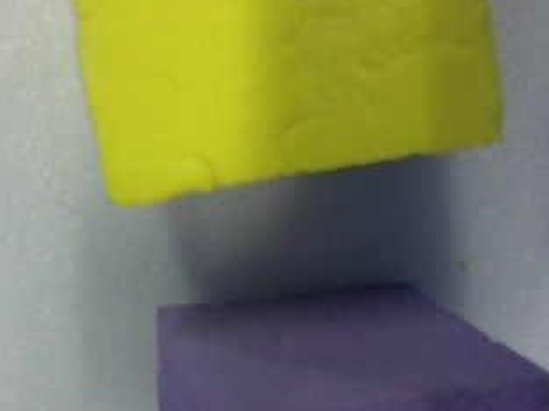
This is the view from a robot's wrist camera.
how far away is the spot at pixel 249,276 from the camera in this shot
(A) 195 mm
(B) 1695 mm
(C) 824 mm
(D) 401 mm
(A) 195 mm
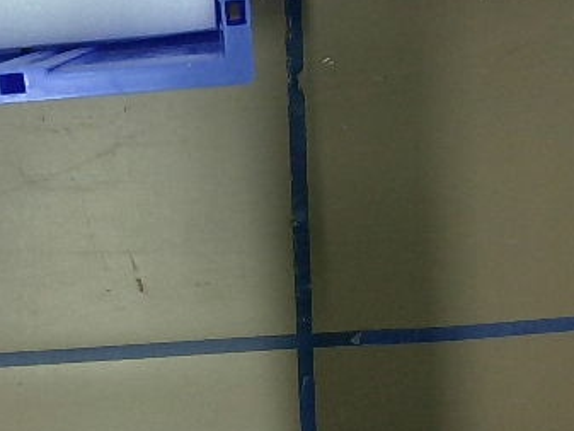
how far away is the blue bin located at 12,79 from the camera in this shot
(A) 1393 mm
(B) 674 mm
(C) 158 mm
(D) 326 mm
(D) 326 mm
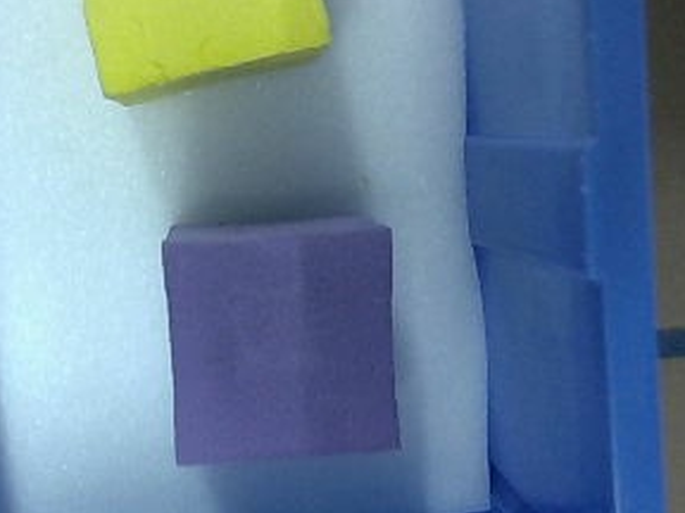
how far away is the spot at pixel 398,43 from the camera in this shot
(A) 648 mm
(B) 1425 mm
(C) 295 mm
(C) 295 mm
